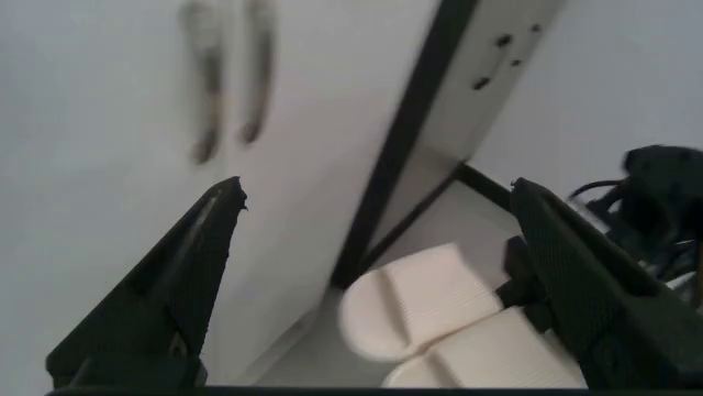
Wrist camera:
The distance from the camera to pixel (626, 122) comes out to 112.3 cm.
Going straight from pixel (245, 229) to pixel (315, 26) covers 21.3 cm.
Measured from the camera, the farther of pixel (38, 351) and pixel (315, 26) is pixel (315, 26).
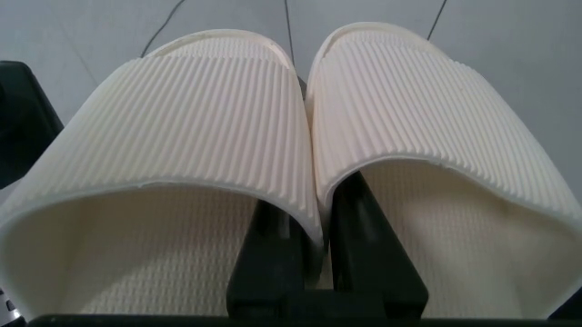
The distance from the camera to pixel (536, 38) comes out to 23.7 cm.
Going straight from pixel (529, 46) to pixel (536, 38) covers 0.9 cm.
Measured from the camera, the farther of pixel (487, 35) and pixel (573, 37) is pixel (487, 35).
